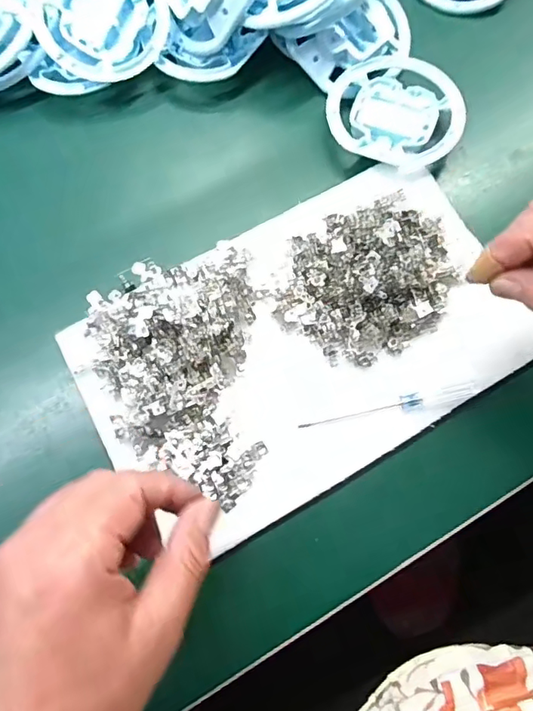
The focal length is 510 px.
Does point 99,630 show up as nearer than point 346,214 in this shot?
Yes

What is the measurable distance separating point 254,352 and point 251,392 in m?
0.028

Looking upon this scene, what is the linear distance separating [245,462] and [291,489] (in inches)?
1.36

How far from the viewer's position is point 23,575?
19.4 cm

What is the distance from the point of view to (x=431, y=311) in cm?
35.0

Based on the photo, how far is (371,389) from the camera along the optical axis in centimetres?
34.3

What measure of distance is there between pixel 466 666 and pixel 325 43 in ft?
1.611

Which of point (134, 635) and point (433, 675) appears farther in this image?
point (433, 675)

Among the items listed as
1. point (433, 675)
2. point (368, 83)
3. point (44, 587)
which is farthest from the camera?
point (368, 83)

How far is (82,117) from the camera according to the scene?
1.444 ft

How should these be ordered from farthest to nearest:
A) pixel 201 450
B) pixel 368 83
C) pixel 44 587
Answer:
pixel 368 83
pixel 201 450
pixel 44 587

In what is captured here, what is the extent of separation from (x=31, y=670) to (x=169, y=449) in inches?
6.14

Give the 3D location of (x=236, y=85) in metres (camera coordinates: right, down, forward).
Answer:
(-0.026, -0.238, 0.449)

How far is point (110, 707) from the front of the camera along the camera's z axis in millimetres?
191

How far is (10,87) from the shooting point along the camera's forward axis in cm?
43.2

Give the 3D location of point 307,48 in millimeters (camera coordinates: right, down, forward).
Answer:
(34, -257, 426)

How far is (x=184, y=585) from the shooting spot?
22.1 centimetres

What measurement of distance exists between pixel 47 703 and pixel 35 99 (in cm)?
45.1

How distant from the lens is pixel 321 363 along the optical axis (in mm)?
349

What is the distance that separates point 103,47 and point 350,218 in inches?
9.84

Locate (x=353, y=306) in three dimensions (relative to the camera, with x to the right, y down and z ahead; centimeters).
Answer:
(6.0, -3.4, 35.1)

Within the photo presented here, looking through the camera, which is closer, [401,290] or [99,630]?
[99,630]

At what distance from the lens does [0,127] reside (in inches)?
17.20
